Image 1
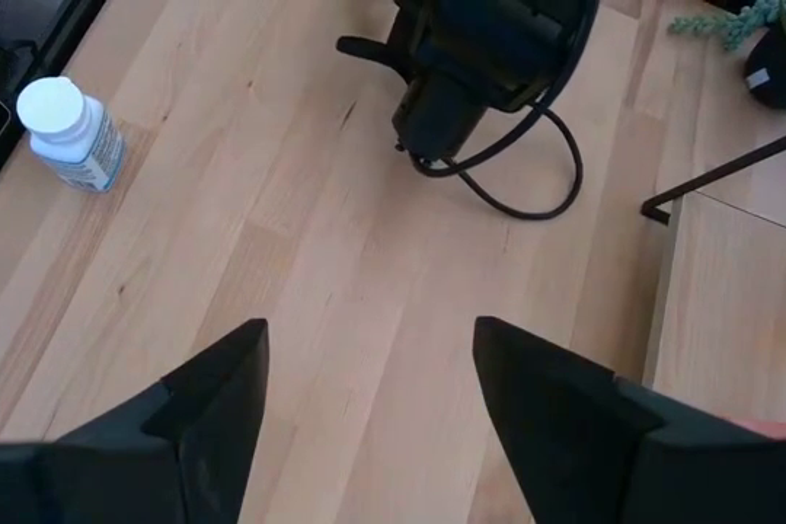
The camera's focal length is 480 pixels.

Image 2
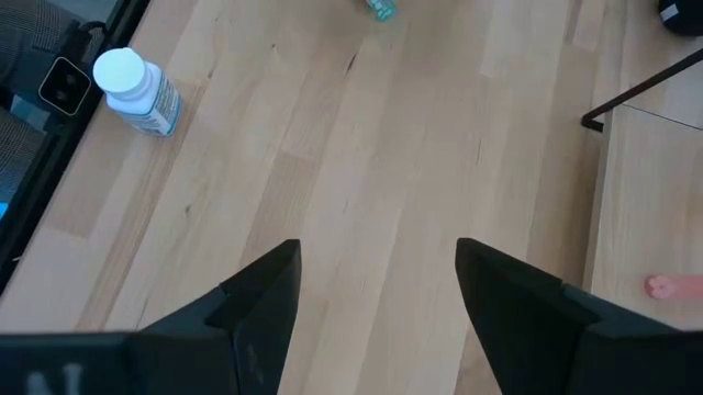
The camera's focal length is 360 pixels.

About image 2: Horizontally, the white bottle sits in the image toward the left.
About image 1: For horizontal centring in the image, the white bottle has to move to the right.
